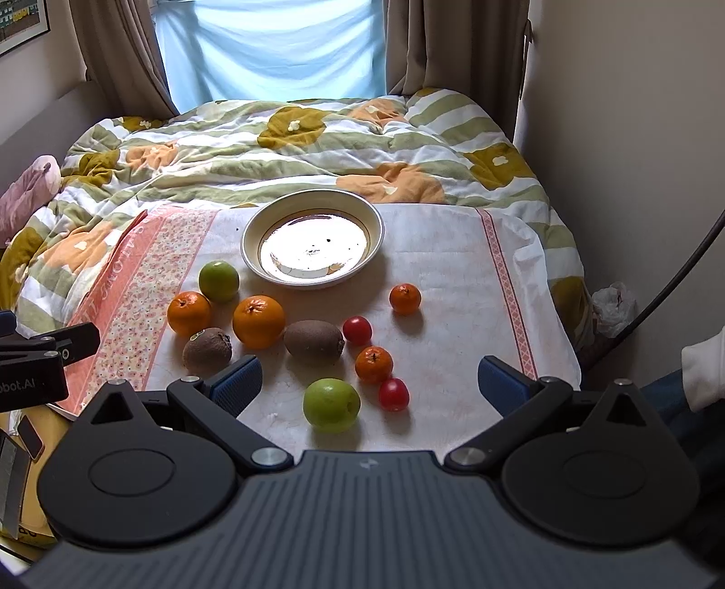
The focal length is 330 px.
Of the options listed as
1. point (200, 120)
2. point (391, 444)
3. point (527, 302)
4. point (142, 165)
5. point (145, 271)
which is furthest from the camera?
point (200, 120)

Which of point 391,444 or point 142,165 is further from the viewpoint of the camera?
point 142,165

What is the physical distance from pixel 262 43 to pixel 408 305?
5.113 ft

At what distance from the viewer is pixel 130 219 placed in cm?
87.2

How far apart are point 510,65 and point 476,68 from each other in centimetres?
15.3

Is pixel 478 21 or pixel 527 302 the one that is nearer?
pixel 527 302

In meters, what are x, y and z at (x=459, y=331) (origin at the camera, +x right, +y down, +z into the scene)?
(0.109, 0.063, 0.383)

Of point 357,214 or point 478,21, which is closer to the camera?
point 357,214

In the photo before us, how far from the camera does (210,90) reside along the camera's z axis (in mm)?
1426

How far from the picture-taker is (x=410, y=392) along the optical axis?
1.102 feet

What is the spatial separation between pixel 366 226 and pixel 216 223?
0.255 m

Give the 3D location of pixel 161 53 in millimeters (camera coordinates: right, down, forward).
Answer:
(-1053, -1160, 1207)

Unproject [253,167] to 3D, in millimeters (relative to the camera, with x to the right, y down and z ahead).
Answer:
(-340, -335, 944)

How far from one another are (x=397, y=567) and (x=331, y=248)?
0.448 meters

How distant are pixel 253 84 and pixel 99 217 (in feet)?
3.291

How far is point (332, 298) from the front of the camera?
419 mm

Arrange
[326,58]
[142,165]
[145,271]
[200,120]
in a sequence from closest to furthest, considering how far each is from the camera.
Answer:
1. [145,271]
2. [142,165]
3. [200,120]
4. [326,58]

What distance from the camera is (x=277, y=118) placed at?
3.593 ft

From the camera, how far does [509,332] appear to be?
0.379m

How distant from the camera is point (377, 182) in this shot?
0.878 meters

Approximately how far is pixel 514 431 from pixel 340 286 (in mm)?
374

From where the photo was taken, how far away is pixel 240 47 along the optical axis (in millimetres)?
1277

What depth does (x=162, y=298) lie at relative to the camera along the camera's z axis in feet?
1.381
